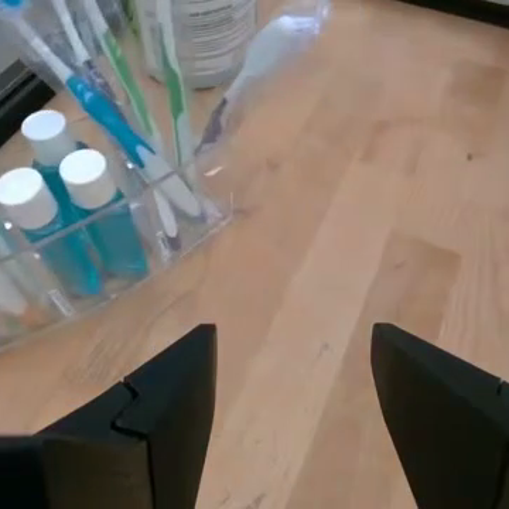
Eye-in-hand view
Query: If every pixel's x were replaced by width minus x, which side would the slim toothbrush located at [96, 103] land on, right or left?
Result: right
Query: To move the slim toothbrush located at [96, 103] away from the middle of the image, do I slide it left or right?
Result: left
